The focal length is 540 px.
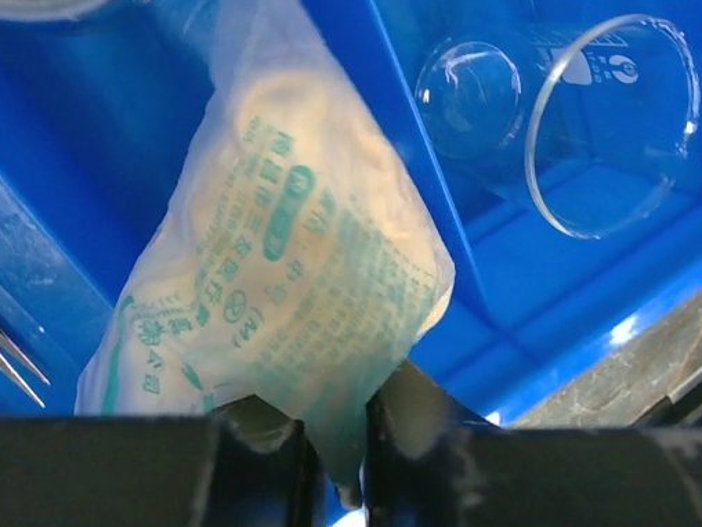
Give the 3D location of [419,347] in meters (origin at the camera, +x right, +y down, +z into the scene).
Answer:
(0.022, 0.027, 0.173)

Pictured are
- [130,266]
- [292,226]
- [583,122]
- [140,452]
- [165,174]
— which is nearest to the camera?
[140,452]

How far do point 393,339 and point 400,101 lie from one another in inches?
2.57

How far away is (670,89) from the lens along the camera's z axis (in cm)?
14.7

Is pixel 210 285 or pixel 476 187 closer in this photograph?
pixel 210 285

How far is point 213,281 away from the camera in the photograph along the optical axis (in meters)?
0.088

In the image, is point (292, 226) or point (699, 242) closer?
point (292, 226)

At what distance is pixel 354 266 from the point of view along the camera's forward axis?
86 millimetres

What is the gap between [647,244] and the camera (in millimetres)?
166

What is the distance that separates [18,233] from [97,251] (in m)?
0.051

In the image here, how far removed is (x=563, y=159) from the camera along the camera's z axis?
21.3 centimetres

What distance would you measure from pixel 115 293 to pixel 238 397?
5.5 cm

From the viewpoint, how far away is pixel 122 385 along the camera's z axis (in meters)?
0.091

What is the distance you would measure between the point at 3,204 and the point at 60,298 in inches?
1.33

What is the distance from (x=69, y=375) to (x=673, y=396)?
334 mm

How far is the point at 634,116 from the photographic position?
0.539 feet

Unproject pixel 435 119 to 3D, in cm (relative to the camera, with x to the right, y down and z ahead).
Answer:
(3.0, -5.1, 19.2)

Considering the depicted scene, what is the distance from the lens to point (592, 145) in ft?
0.642

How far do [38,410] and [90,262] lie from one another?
0.094 metres

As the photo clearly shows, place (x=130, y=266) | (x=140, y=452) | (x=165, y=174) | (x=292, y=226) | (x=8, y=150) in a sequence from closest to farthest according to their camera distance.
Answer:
(x=140, y=452), (x=292, y=226), (x=8, y=150), (x=130, y=266), (x=165, y=174)

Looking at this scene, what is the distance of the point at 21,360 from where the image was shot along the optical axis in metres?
0.175

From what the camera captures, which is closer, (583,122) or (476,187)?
(583,122)

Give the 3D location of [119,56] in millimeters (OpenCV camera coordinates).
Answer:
(-66, -59, 153)
